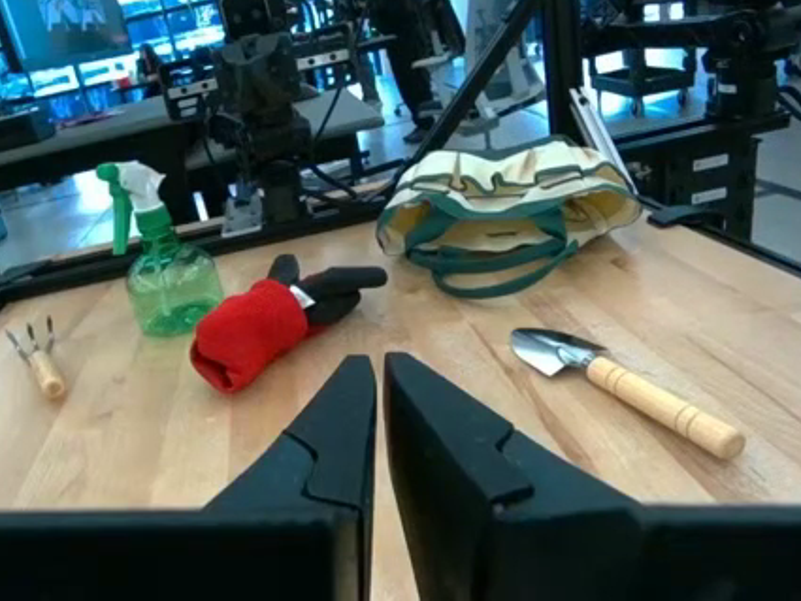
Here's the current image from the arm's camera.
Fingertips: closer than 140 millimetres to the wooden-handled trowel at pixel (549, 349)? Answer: no
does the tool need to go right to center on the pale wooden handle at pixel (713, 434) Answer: yes
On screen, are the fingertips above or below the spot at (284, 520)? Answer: above
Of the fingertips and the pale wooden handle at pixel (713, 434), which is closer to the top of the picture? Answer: the fingertips
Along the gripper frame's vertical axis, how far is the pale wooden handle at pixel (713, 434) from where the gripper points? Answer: down by 123 millimetres
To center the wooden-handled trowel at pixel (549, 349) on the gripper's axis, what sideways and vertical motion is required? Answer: right by 148 millimetres and down by 137 millimetres
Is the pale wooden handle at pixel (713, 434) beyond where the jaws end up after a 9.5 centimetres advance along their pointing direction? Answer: yes
